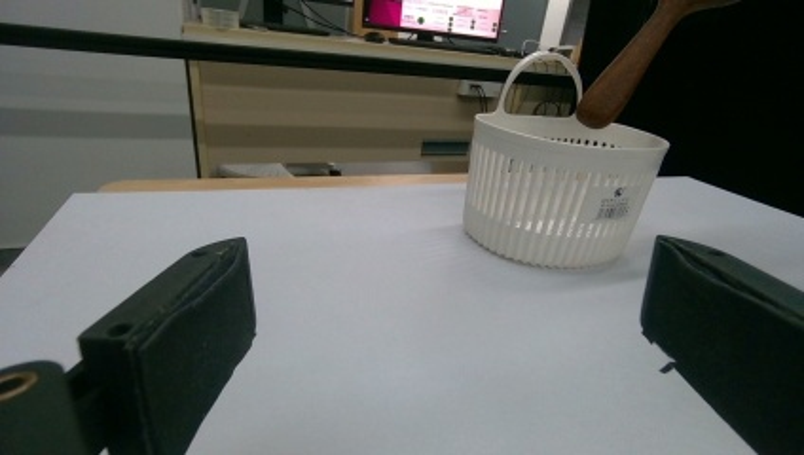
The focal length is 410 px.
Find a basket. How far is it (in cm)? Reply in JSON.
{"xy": [562, 175], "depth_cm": 29.2}
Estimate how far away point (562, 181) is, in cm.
29.5
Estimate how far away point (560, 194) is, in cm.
29.9
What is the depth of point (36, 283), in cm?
24.7
